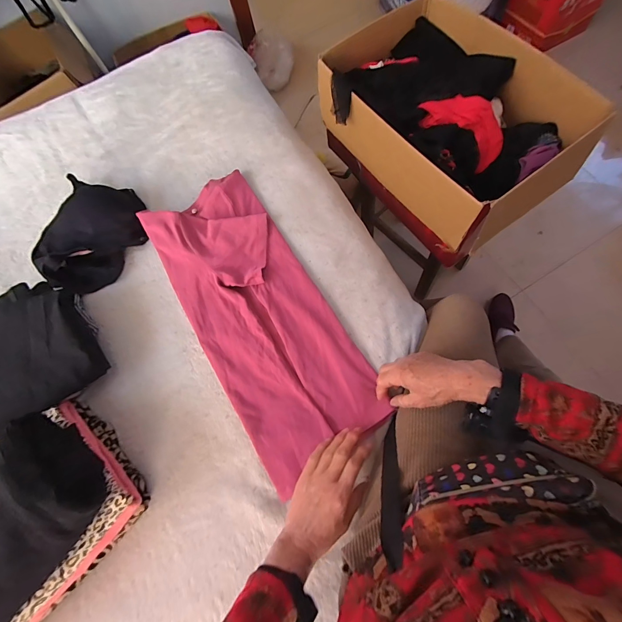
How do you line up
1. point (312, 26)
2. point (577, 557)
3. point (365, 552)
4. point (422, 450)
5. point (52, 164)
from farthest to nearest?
point (312, 26)
point (52, 164)
point (422, 450)
point (365, 552)
point (577, 557)

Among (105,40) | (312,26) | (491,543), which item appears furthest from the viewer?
(312,26)

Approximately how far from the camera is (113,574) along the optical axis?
492 millimetres

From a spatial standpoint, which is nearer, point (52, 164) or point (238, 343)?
point (238, 343)

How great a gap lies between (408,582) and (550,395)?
0.760 feet

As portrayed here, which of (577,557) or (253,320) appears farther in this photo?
(253,320)

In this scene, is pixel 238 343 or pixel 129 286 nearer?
pixel 238 343

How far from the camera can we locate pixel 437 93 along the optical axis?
59.4 cm

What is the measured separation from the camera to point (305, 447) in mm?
508

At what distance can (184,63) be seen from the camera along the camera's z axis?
2.435ft

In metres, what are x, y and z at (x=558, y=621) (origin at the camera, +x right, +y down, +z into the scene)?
(0.143, 0.177, 0.188)

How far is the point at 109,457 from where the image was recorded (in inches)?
19.76

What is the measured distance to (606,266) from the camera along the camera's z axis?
1152 mm

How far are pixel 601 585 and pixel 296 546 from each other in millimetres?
310

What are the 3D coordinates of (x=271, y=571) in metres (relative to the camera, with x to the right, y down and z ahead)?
(-0.042, 0.291, 0.387)

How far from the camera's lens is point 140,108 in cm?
72.6

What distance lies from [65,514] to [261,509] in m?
0.234

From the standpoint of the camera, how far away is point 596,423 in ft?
1.018

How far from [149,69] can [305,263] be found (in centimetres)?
62.8

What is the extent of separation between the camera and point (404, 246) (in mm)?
960

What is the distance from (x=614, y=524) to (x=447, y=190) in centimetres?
46.4

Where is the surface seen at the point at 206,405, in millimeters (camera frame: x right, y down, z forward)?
(-165, 149, 542)

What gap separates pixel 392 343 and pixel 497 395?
0.201 meters
